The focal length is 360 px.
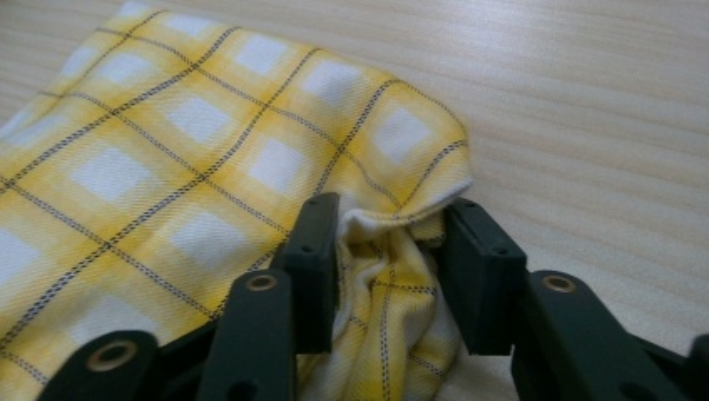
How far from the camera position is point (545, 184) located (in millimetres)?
118

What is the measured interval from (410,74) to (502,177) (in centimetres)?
5.7

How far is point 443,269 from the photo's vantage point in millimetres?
91

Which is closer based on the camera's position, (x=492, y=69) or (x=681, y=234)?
(x=681, y=234)

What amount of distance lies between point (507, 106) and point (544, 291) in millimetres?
89

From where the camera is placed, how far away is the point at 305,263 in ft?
0.230

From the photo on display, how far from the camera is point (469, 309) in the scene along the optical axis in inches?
3.00

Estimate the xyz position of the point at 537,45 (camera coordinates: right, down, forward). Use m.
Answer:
(0.073, -0.061, 0.143)

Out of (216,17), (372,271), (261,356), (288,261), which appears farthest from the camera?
(216,17)

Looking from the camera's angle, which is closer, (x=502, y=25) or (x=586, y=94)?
(x=586, y=94)

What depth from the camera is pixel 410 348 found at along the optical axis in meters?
0.085

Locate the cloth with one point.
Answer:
(166, 167)

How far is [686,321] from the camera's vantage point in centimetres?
9.6

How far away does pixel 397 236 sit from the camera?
0.294ft

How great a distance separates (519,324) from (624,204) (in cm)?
7.1

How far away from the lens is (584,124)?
0.126 meters

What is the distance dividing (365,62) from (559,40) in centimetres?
7.7

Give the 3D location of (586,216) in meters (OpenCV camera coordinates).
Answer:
(0.072, 0.005, 0.112)
